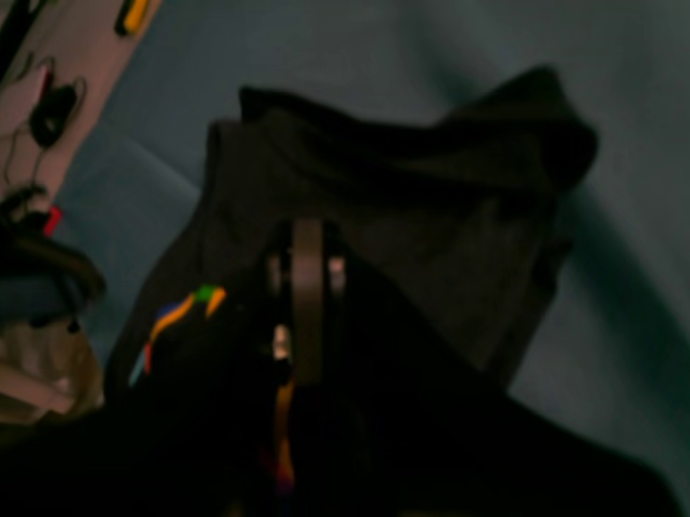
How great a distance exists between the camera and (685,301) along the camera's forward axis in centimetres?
13.7

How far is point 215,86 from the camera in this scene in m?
0.32

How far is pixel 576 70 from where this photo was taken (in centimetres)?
17.5

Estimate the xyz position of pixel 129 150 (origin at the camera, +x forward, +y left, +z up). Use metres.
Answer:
(0.371, 0.212, 0.106)

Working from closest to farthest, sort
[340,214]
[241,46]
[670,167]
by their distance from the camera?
[670,167] < [340,214] < [241,46]

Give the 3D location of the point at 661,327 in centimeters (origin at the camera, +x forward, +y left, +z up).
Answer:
(13.8, -10.5, -2.3)

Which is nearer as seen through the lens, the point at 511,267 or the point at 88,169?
the point at 511,267

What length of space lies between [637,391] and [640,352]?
13 mm

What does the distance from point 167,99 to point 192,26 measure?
0.261ft

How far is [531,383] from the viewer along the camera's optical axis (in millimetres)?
151

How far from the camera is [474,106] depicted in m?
0.19

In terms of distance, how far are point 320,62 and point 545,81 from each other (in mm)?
142

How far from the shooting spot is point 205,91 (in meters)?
0.33

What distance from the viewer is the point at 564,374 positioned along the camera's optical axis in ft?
0.48

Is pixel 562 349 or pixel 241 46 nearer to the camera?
pixel 562 349

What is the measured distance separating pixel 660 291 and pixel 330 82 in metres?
0.20

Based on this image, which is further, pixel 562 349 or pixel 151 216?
pixel 151 216

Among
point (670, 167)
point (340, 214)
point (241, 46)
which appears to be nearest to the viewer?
point (670, 167)

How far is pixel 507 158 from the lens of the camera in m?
0.18

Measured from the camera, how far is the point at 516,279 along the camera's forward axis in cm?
15.5

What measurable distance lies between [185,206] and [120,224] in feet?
0.30

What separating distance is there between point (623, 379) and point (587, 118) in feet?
0.34

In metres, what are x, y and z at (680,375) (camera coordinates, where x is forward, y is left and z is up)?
(0.133, -0.107, -0.038)
